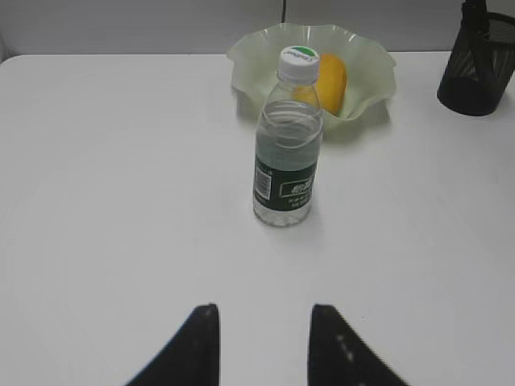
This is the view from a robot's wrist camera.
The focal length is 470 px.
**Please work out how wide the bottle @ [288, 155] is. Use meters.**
0.06 meters

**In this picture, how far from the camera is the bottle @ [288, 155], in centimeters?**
40 centimeters

